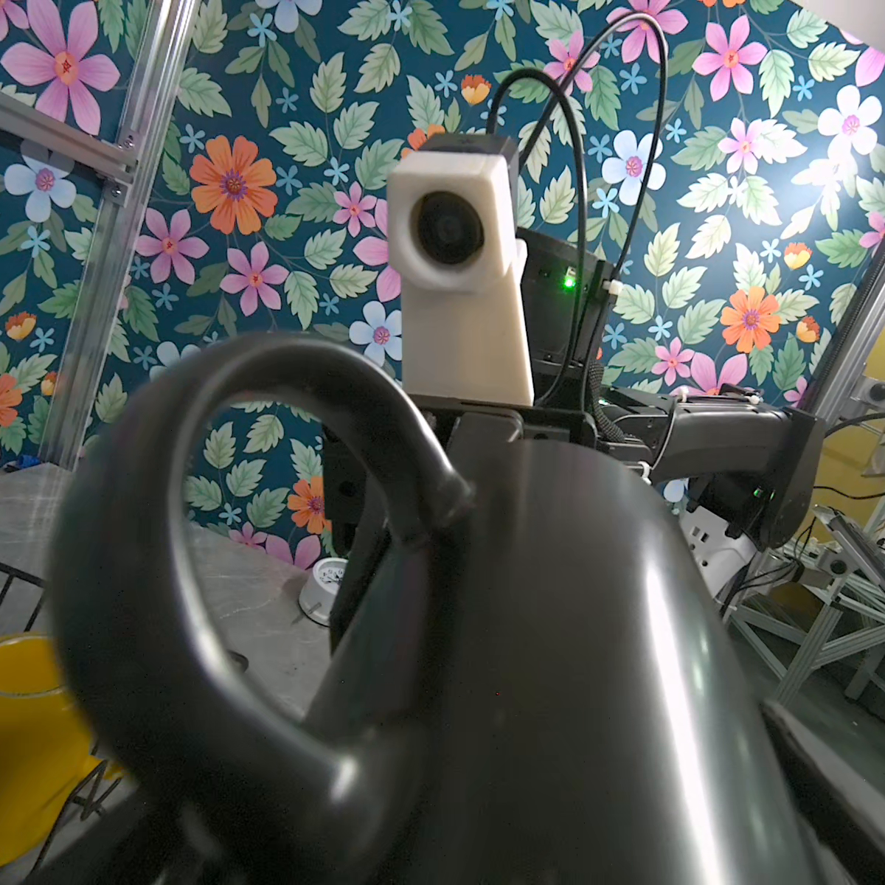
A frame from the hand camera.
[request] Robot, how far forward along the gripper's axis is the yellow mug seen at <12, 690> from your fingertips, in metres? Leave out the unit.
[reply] 0.129
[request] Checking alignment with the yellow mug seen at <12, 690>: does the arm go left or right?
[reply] left
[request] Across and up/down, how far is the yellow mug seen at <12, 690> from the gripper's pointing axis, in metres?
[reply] left 0.271, down 0.146
